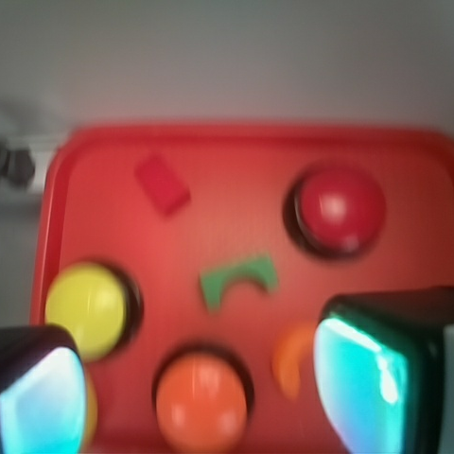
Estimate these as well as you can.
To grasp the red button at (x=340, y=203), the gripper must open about 7.5 centimetres.
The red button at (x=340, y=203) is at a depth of 26.2 centimetres.
